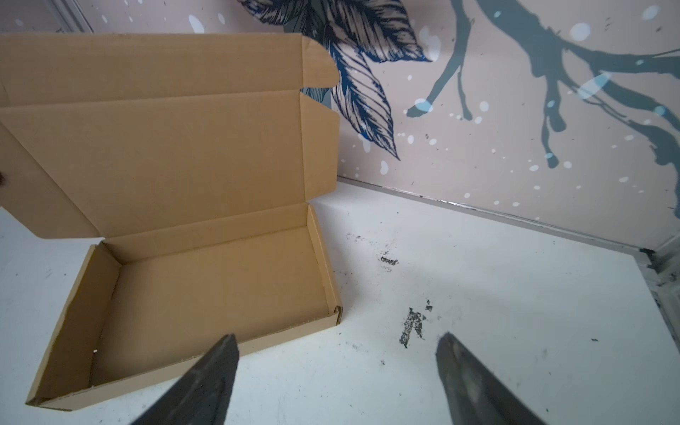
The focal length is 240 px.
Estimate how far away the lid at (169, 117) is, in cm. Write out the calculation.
Actual size ≈ 21.3 cm
Edges: (169, 34), (169, 226)
Size in the image = 226 - 34 = 192 px
Depth = focal length × actual size / size in the image = 240 × 21.3 / 192 = 26.6 cm
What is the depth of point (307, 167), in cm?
31.8
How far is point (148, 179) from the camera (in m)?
0.271
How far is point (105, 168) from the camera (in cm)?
25.0
